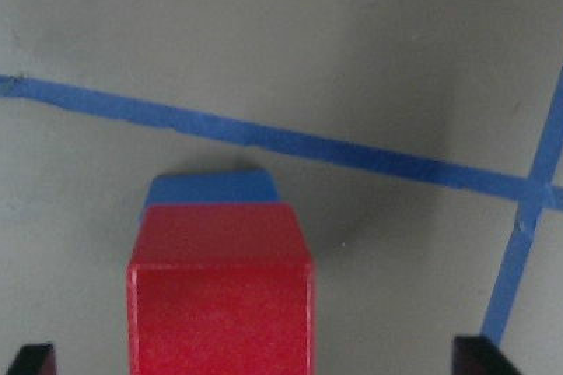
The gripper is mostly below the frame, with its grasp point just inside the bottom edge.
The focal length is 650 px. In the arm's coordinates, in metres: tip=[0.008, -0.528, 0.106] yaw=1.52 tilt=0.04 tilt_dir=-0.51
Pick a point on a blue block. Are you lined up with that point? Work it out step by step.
Blue block: pixel (244, 185)
Spot straight below the gripper: (249, 346)
Error right in the picture ~ 0.003 m
Error up in the picture ~ 0.023 m
Picture right, in the arm's axes = (cos(yaw), sin(yaw)) = (cos(1.52), sin(1.52)) = (0.051, 0.999)
Picture up, in the arm's axes = (-sin(yaw), cos(yaw)) = (-0.999, 0.051)
Move = error right * picture right + error up * picture up = 0.003 * (0.051, 0.999) + 0.023 * (-0.999, 0.051) = (-0.023, 0.004) m
New position = tip + move = (0.008, -0.528) + (-0.023, 0.004) = (-0.015, -0.524) m
Distance to move = sqrt((-0.023)**2 + 0.004**2) = 0.023 m
Lined up (within 0.02 m)? 0.023 >= 0.02, so no
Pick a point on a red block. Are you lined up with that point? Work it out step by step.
Red block: pixel (219, 273)
Spot straight below the gripper: (249, 346)
Error right in the picture ~ -0.007 m
Error up in the picture ~ 0.020 m
Picture right, in the arm's axes = (cos(yaw), sin(yaw)) = (cos(1.52), sin(1.52)) = (0.051, 0.999)
Picture up, in the arm's axes = (-sin(yaw), cos(yaw)) = (-0.999, 0.051)
Move = error right * picture right + error up * picture up = -0.007 * (0.051, 0.999) + 0.020 * (-0.999, 0.051) = (-0.020, -0.006) m
New position = tip + move = (0.008, -0.528) + (-0.020, -0.006) = (-0.012, -0.534) m
Distance to move = sqrt((-0.020)**2 + (-0.006)**2) = 0.021 m
Lined up (within 0.02 m)? 0.021 >= 0.02, so no
